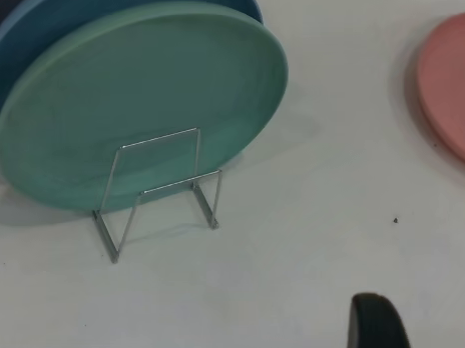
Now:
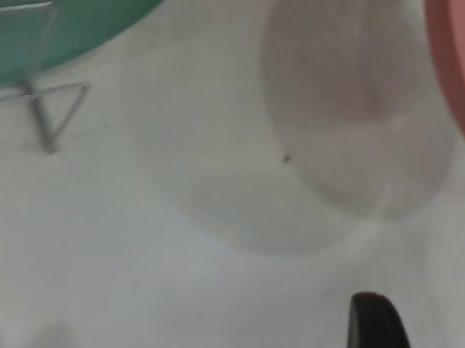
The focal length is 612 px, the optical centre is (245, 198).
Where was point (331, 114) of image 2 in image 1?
[431, 182]
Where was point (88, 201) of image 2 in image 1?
[240, 259]
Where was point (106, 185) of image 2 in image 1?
[252, 248]
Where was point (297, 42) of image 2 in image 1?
[394, 132]
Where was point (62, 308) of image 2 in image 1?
[227, 332]
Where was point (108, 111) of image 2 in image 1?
[250, 198]
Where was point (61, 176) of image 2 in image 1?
[221, 244]
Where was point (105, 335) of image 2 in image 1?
out of view
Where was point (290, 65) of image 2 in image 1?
[389, 150]
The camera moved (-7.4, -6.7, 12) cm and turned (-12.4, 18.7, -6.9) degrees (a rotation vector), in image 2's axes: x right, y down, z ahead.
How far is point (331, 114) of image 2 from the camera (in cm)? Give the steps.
Match in image 1: (431, 182)
Lens distortion: small
Without the rotation = (431, 182) rotated by (12.4, -18.7, 6.9) degrees = (236, 60)
Disparity in x = 236 − 331 = -95 px
Pixels from centre = 236 − 245 = -9 px
Depth = (focal length × move right − pixels from centre × move ahead) ÷ disparity = (612 × (-7.4) − (-9) × 12) ÷ (-95) = (-4528.8 − (-108)) ÷ (-95) = -4420.8 ÷ (-95) = 46.5 cm
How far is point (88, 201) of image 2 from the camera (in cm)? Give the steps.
Match in image 1: (240, 259)
Lens distortion: small
Without the rotation = (240, 259) rotated by (12.4, -18.7, 6.9) degrees = (32, 111)
Disparity in y = 111 − 201 = -90 px
Pixels from centre = 111 − 198 = -87 px
Depth = (focal length × move down − pixels from centre × move ahead) ÷ disparity = (612 × (-6.7) − (-87) × 12) ÷ (-90) = (-4100.4 − (-1044)) ÷ (-90) = -3056.4 ÷ (-90) = 34.0 cm
